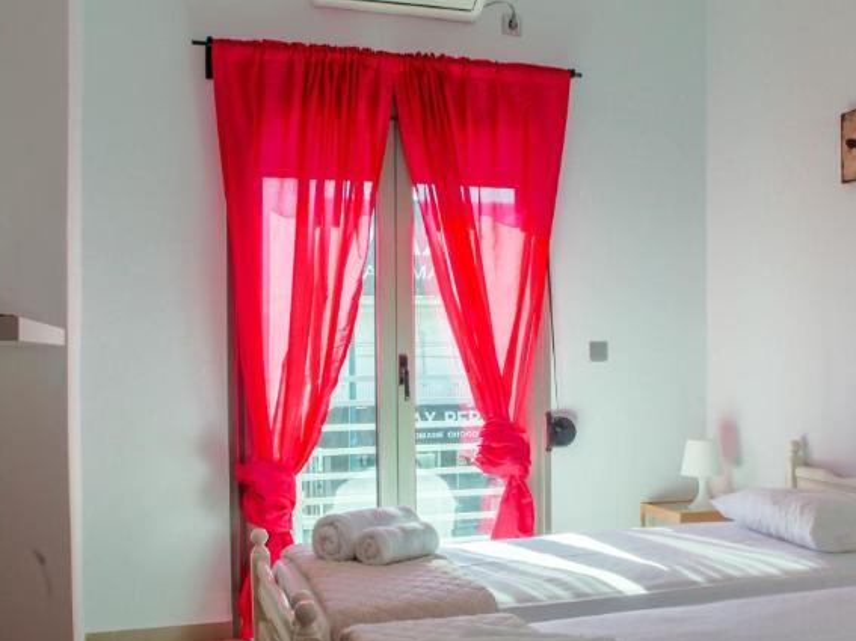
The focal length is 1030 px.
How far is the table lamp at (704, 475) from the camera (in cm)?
480.1
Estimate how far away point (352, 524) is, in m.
3.383
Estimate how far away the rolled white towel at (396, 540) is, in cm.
327.9
